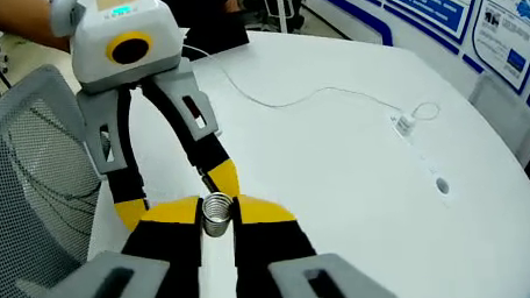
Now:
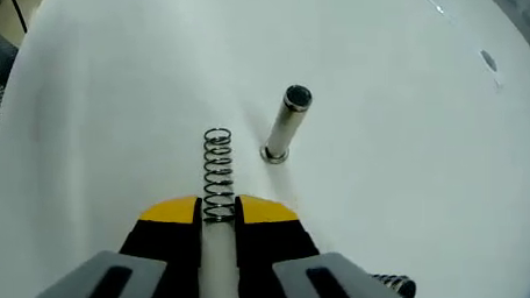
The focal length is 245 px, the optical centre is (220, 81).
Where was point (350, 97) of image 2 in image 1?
[317, 216]
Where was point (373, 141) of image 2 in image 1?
[324, 240]
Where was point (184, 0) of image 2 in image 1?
[232, 142]
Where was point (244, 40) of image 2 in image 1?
[265, 177]
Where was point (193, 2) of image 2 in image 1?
[238, 145]
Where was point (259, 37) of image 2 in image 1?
[274, 177]
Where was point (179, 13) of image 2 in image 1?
[229, 152]
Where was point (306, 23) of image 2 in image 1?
[303, 169]
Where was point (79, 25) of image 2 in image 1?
[161, 141]
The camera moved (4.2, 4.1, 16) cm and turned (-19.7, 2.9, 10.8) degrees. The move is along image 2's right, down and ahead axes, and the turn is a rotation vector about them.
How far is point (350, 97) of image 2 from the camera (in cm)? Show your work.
Match in image 1: (317, 216)
Lens distortion: too large to triangulate
Depth ≈ 16.2 cm
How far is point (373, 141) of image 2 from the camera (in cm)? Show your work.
Match in image 1: (324, 240)
Lens distortion: too large to triangulate
Depth ≈ 13.9 cm
